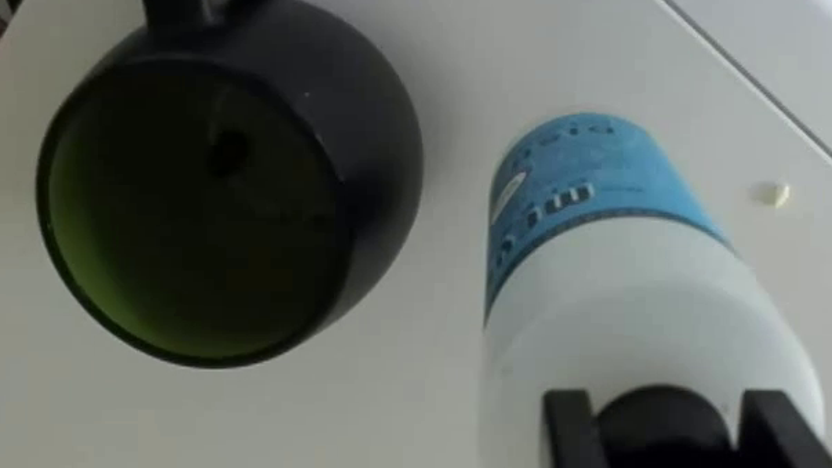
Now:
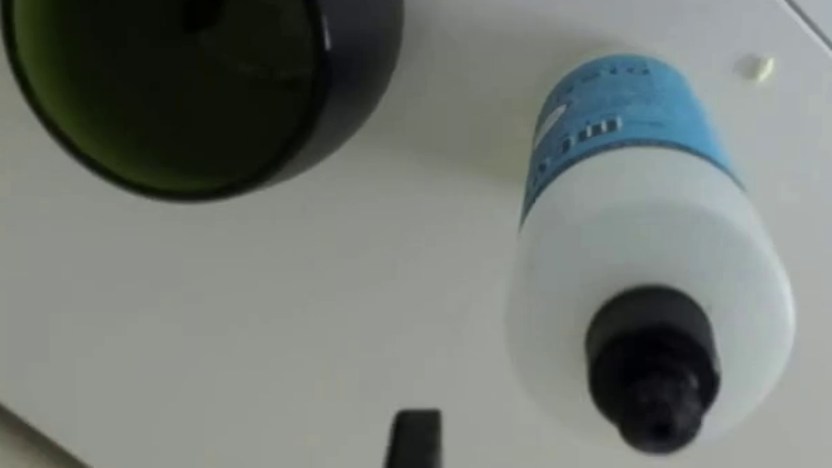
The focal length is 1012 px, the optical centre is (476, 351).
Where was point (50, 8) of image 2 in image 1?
[83, 190]
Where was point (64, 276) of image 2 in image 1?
[99, 404]
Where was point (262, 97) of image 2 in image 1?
[288, 241]
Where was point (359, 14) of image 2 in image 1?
[380, 181]
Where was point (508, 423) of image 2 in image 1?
out of view
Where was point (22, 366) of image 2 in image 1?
out of view
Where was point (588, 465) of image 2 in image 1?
out of view
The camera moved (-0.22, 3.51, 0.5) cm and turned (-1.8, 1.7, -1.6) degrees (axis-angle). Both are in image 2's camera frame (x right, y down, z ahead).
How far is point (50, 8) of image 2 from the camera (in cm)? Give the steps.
Same point in image 1: (83, 190)
Lens distortion: small
Without the rotation = (83, 190) rotated by (1.8, -1.7, 1.6) degrees = (51, 144)
Parallax in y = 144 - 8 = 136 px
Pixels from centre = 144 - 351 = -207 px
Depth = (focal length * move down - pixels from centre * move ahead) / parallax = (1012 * 3.51 - (-207) * 0.5) / 136 = (3552.12 - (-103.5)) / 136 = 3655.62 / 136 = 26.9 cm
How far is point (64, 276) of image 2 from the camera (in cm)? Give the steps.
Same point in image 1: (99, 404)
Lens distortion: small
Without the rotation = (99, 404) rotated by (1.8, -1.7, 1.6) degrees = (64, 362)
Parallax in y = 362 - 276 = 86 px
Pixels from centre = 362 - 351 = 11 px
Depth = (focal length * move down - pixels from centre * move ahead) / parallax = (1012 * 3.51 - 11 * 0.5) / 86 = (3552.12 - 5.5) / 86 = 3546.62 / 86 = 41.2 cm
